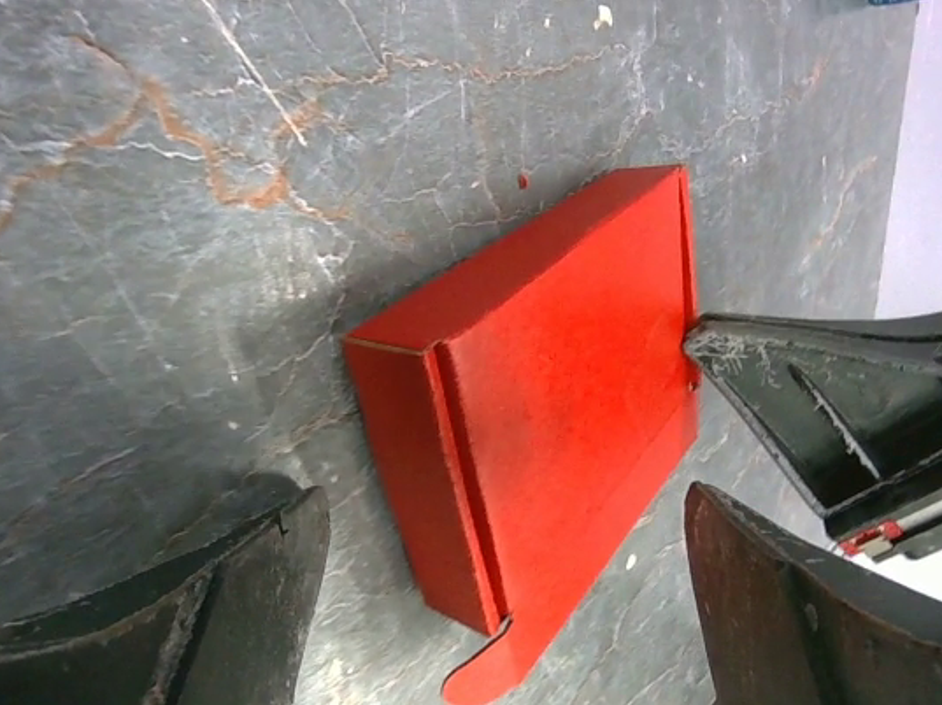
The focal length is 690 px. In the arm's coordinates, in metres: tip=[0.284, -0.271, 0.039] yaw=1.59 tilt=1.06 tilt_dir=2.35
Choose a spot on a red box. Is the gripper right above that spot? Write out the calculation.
Red box: pixel (525, 386)
Where the gripper would land: (482, 501)
Gap right in the image ≈ 0.014 m
Gap up in the image ≈ 0.024 m
Image right, in the arm's axes = (cos(yaw), sin(yaw)) = (cos(1.59), sin(1.59)) = (-0.019, 1.000)
Image up, in the arm's axes = (-sin(yaw), cos(yaw)) = (-1.000, -0.019)
Move = gap right × image right + gap up × image up = 0.014 × (-0.019, 1.000) + 0.024 × (-1.000, -0.019) = (-0.024, 0.014) m
Target = tip + move = (0.284, -0.271) + (-0.024, 0.014) = (0.260, -0.257) m
Length of the move = √((-0.024)² + 0.014²) = 0.028 m
Lined up (within 0.02 m)? 0.028 ≥ 0.02, so no
